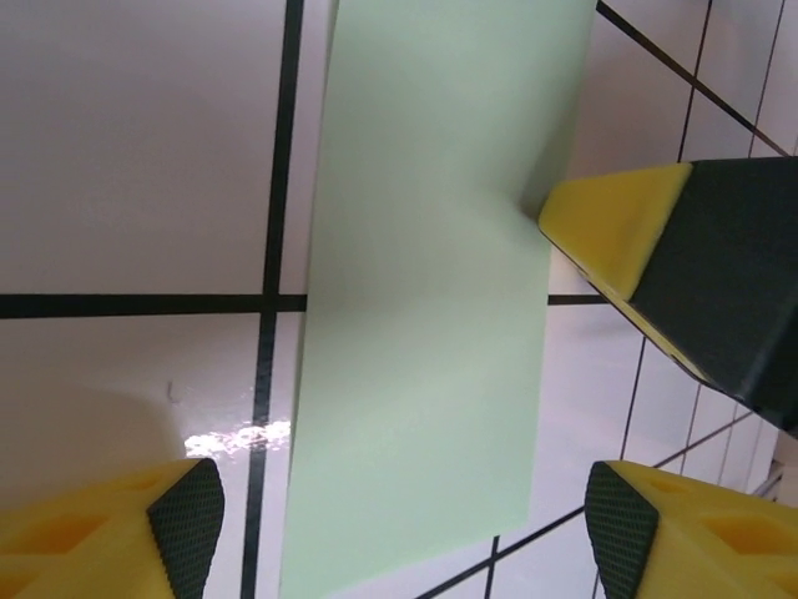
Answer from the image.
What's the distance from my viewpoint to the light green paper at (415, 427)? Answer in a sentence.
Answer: The depth is 0.144 meters.
